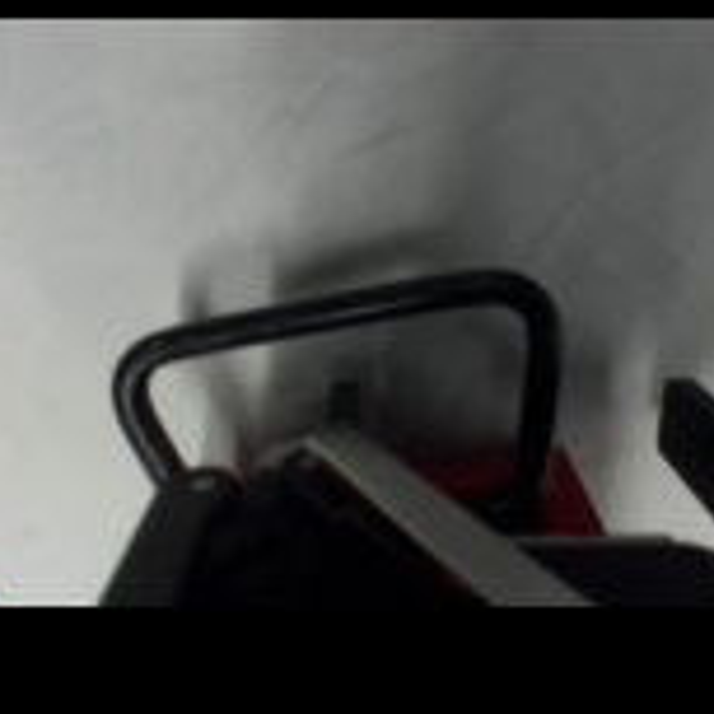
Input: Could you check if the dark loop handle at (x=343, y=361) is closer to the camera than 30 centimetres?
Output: Yes
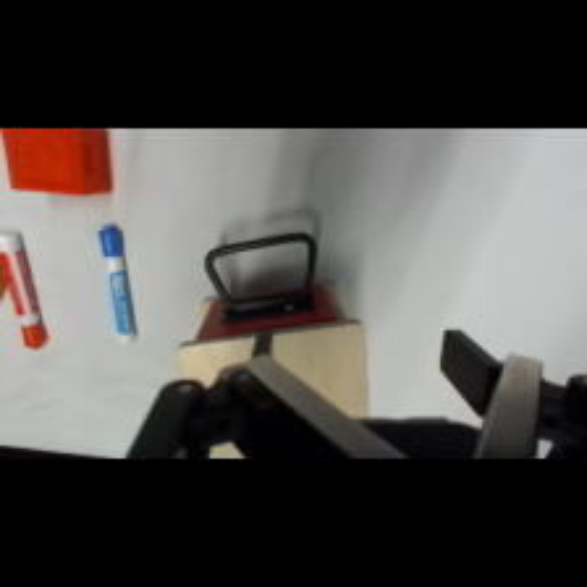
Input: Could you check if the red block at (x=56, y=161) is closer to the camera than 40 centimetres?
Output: Yes
